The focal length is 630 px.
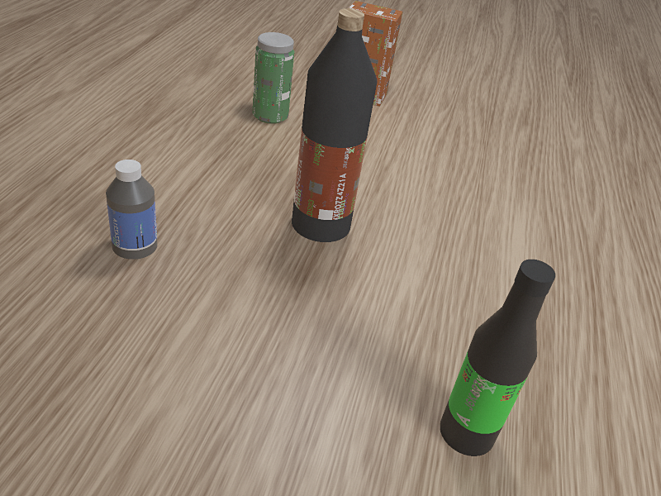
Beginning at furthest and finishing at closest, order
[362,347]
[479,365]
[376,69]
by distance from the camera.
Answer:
[376,69], [362,347], [479,365]

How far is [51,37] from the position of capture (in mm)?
1323

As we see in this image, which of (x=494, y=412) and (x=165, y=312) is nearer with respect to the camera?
(x=494, y=412)

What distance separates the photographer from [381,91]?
1245mm

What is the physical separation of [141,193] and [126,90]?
489 mm

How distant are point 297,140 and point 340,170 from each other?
31.0 cm

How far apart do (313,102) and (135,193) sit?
0.806 feet

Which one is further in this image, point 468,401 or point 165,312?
point 165,312

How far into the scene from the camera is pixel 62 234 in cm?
84.6

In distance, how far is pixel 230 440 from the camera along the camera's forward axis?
635 mm

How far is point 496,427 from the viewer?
0.63 m

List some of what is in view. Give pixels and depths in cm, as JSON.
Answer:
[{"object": "jar", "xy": [273, 77], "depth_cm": 109.2}, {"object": "bottle", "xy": [496, 364], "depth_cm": 57.2}]

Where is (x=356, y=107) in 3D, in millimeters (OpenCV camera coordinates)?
(32, -173, 776)

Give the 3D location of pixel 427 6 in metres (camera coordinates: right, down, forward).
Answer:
(0.278, -0.691, 1.807)

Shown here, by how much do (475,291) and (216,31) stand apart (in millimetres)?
945

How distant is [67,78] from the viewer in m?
1.19

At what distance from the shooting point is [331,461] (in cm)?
63.1

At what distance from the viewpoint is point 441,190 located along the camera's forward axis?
3.446ft
